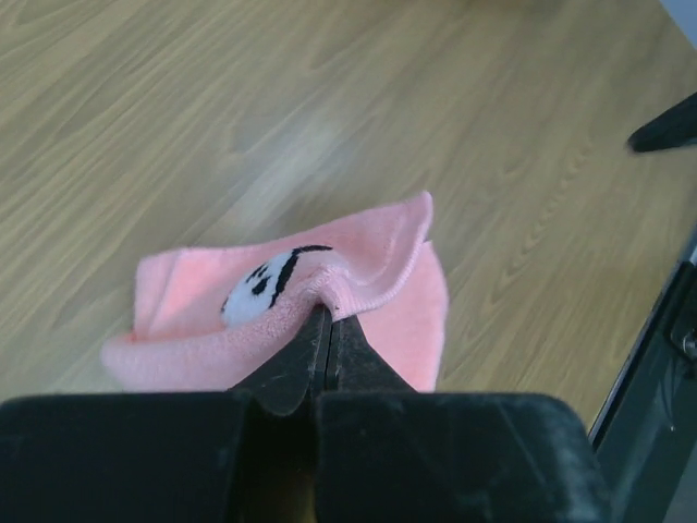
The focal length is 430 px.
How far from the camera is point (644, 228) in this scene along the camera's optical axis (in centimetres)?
51.5

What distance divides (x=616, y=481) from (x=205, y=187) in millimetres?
523

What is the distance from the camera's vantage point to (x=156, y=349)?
10.51 inches

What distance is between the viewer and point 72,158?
0.315 meters

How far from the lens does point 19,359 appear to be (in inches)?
11.58

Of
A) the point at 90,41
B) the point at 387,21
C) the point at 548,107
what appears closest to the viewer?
the point at 90,41

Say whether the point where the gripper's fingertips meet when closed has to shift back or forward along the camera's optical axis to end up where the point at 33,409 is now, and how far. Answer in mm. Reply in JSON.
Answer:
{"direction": "back", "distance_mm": 116}

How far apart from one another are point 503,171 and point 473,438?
45.9 centimetres

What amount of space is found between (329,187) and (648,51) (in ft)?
1.580

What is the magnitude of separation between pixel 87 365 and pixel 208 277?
107 millimetres

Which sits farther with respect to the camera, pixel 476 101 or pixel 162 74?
pixel 476 101

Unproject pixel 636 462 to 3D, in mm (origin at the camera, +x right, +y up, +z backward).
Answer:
(322, -220, -476)

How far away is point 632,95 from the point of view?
52.8 centimetres

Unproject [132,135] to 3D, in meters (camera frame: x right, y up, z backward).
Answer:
(-0.172, 0.103, -0.331)

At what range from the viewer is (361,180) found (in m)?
0.394

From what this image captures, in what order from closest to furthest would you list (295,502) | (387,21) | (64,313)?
(295,502) → (64,313) → (387,21)

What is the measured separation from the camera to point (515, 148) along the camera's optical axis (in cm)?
45.8

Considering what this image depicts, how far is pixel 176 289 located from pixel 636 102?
0.577m

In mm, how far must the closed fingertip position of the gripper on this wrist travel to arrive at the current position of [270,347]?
35

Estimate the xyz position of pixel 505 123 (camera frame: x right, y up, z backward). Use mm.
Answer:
(166, 155, -457)

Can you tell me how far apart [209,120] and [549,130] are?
0.365 metres

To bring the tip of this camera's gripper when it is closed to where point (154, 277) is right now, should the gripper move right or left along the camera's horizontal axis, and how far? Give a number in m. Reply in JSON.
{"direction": "left", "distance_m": 0.142}

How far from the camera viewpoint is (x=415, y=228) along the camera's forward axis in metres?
0.190

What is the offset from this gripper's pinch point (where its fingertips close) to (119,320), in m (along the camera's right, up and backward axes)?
(-0.168, -0.024, -0.168)

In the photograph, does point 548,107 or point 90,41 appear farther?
point 548,107

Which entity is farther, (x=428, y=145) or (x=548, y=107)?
(x=548, y=107)

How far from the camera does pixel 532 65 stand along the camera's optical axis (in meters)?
0.476
